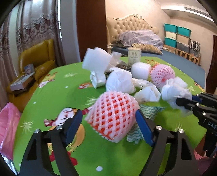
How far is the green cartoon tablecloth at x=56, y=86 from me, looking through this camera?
27.9cm
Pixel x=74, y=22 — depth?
99.6cm
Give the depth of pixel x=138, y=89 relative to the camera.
23.6cm
